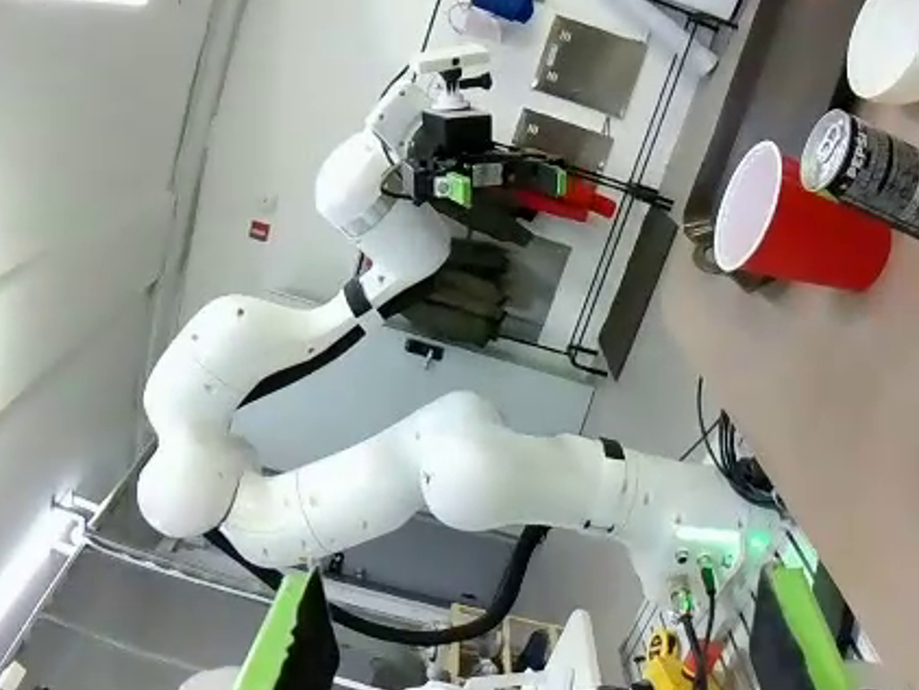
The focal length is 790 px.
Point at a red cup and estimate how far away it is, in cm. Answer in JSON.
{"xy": [785, 231], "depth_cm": 50.4}
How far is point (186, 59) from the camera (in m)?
3.210
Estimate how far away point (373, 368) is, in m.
4.512
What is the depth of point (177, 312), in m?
4.027
